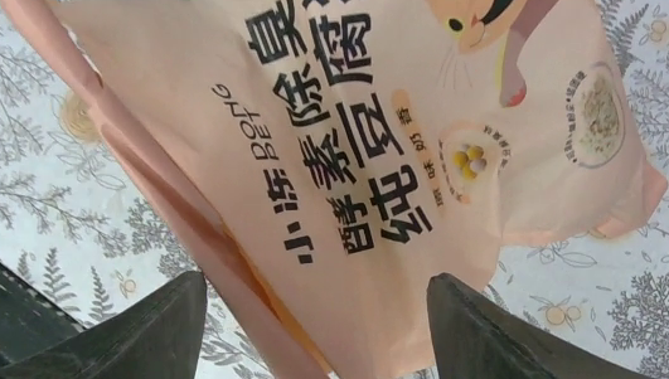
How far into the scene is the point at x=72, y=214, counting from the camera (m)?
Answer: 0.345 m
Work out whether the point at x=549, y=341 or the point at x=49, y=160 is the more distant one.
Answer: the point at x=49, y=160
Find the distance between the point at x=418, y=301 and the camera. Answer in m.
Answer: 0.206 m
